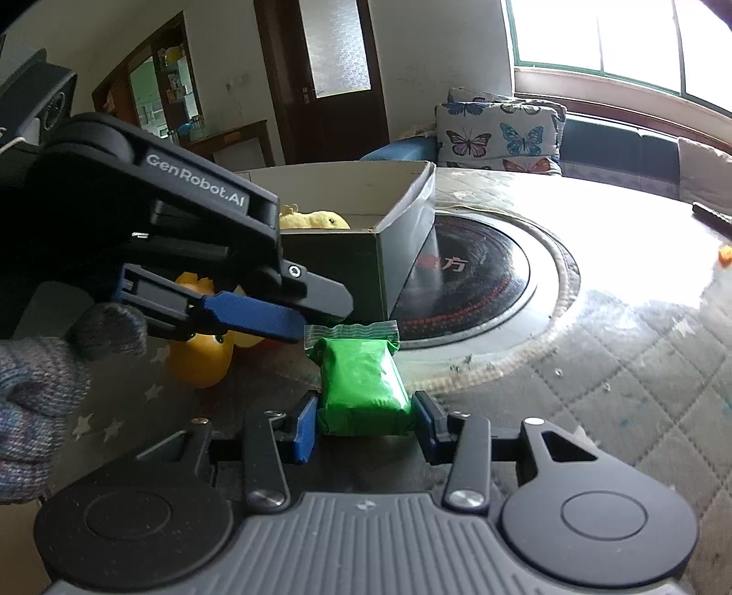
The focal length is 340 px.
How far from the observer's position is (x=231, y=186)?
0.320 feet

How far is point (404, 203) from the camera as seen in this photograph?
0.774 ft

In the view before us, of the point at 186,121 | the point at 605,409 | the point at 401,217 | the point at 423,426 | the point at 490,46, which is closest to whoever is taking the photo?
the point at 423,426

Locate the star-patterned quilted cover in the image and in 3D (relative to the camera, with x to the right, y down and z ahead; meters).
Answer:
[641,389], at (0.167, 0.044, 0.153)

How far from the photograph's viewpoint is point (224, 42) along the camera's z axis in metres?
1.805

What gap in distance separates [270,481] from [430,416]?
59 mm

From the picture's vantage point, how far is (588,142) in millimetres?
1291

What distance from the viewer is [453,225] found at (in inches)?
14.25

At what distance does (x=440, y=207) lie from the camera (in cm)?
40.6

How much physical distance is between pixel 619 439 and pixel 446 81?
2.023m

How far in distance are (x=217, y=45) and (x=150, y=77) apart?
152.0 centimetres

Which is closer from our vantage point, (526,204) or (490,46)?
(526,204)

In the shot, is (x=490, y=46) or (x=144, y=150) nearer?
(x=144, y=150)

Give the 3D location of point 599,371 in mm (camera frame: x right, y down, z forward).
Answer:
(143, 34, 172)

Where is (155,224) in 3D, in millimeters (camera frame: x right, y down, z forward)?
(-66, -29, 89)

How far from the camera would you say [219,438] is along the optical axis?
0.273 ft

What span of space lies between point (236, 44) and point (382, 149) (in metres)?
1.737

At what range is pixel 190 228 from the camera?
0.095m
